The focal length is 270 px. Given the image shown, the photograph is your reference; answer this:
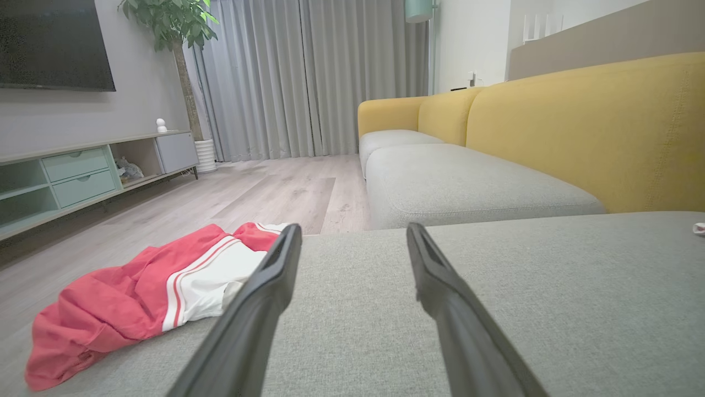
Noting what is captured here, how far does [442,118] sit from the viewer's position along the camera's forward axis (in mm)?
2004

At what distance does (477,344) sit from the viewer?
2.39 inches

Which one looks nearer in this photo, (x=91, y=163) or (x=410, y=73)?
(x=91, y=163)

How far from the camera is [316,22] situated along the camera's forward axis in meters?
3.209

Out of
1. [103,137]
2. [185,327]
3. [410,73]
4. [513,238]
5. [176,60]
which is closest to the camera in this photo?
[185,327]

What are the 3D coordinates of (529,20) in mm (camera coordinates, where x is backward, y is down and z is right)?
(-1540, -1131, 1049)

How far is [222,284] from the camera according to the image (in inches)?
11.74

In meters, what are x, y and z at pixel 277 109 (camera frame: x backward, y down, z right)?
(-3.526, -1.334, -0.996)

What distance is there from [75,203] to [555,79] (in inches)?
96.59

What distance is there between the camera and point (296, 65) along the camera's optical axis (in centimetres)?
335.8

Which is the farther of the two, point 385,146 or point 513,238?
point 385,146

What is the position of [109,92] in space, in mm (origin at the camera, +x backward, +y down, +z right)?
(-2099, -962, -1988)

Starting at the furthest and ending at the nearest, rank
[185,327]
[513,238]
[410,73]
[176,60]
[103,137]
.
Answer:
[410,73]
[176,60]
[103,137]
[513,238]
[185,327]

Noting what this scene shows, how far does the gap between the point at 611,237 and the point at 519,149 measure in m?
0.823

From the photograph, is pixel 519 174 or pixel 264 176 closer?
pixel 519 174

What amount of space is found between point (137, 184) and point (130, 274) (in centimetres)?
219.4

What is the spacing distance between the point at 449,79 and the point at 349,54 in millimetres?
1361

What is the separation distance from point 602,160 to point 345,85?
10.497 feet

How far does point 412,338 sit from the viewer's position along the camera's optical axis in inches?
9.42

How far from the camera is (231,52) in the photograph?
10.856ft

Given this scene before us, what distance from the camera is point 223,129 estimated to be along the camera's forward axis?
360.2cm

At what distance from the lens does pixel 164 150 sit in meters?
2.272

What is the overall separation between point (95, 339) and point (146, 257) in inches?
4.58
